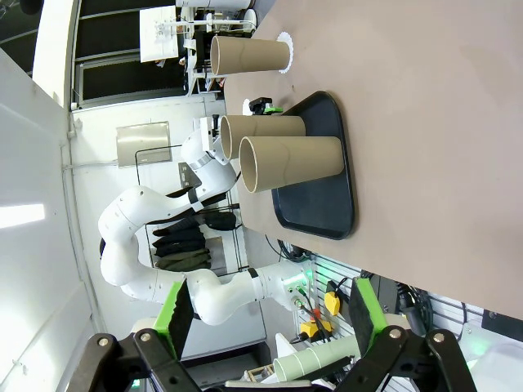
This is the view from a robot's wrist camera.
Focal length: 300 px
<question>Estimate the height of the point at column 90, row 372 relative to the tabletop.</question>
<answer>The point at column 90, row 372 is 328 millimetres above the tabletop.</answer>
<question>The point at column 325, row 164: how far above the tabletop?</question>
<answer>Measured up from the tabletop, the point at column 325, row 164 is at 42 millimetres.</answer>
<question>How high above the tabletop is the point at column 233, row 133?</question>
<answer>Relative to the tabletop, the height of the point at column 233, row 133 is 151 millimetres.</answer>
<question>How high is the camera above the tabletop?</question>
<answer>The lens's height over the tabletop is 294 millimetres.</answer>
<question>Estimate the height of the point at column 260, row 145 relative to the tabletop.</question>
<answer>Measured up from the tabletop, the point at column 260, row 145 is at 149 millimetres.</answer>
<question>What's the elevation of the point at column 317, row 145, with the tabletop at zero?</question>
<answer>Relative to the tabletop, the height of the point at column 317, row 145 is 51 millimetres.</answer>
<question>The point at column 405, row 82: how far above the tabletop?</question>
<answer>Measured up from the tabletop, the point at column 405, row 82 is at 0 millimetres.</answer>
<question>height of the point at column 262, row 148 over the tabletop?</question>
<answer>The point at column 262, row 148 is 147 millimetres above the tabletop.</answer>
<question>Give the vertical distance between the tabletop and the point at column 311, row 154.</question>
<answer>The point at column 311, row 154 is 67 millimetres above the tabletop.</answer>
